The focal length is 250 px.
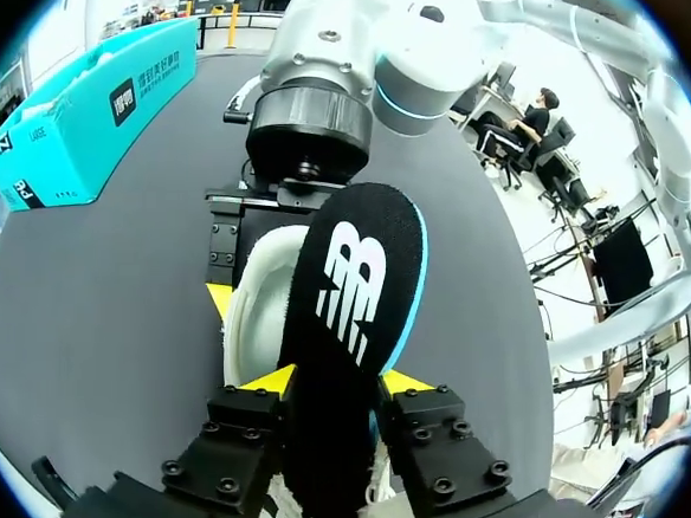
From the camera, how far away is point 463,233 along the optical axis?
1.138 ft

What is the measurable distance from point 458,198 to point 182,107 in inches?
20.09

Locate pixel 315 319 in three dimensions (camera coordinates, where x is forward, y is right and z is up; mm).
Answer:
(107, -13, -27)

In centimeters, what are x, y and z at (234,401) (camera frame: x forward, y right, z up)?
(6.9, -3.8, -4.8)

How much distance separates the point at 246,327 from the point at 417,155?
0.410 m

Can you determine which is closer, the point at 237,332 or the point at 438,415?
the point at 438,415

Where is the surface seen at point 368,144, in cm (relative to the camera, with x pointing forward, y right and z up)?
(11.8, 1.2, 5.8)

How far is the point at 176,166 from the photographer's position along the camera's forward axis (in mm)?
248

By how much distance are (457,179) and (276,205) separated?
38.2 cm

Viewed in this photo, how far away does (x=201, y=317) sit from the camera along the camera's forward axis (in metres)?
0.185

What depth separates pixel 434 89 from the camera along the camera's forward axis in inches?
7.70

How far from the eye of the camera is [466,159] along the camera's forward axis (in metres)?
0.496

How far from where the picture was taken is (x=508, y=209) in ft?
6.875

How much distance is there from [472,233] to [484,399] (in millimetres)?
244

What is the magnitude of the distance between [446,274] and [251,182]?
24.4cm

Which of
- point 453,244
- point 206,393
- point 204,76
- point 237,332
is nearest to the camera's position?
point 237,332

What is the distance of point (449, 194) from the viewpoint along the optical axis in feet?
1.267

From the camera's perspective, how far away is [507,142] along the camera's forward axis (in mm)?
1966

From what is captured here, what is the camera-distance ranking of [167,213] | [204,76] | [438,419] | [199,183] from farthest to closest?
[204,76], [199,183], [167,213], [438,419]

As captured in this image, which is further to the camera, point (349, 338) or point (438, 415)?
point (349, 338)

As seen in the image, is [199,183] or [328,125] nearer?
[328,125]

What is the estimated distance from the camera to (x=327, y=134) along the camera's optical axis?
101 mm

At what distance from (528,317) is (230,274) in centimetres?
41.5
